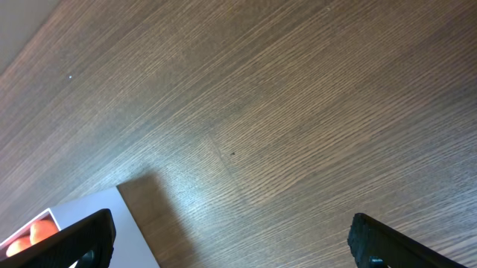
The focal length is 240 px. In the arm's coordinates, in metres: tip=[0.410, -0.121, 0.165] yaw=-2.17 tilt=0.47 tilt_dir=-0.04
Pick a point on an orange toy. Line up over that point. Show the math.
Orange toy: pixel (24, 242)
Going straight down, the gripper lands at: (279, 160)
Error right in the picture ≈ -0.288 m
Error up in the picture ≈ -0.100 m
Picture right, in the arm's axes = (cos(yaw), sin(yaw)) = (cos(-2.17), sin(-2.17)) = (-0.564, -0.826)
Picture up, in the arm's axes = (-sin(yaw), cos(yaw)) = (0.826, -0.564)
Move = error right * picture right + error up * picture up = -0.288 * (-0.564, -0.826) + (-0.100) * (0.826, -0.564) = (0.080, 0.294) m
Goal = tip + move = (0.410, -0.121) + (0.080, 0.294) = (0.490, 0.173) m
Length of the move = sqrt(0.080^2 + 0.294^2) = 0.305 m
Lined up before moving (within 0.02 m)? 0.305 >= 0.02, so no
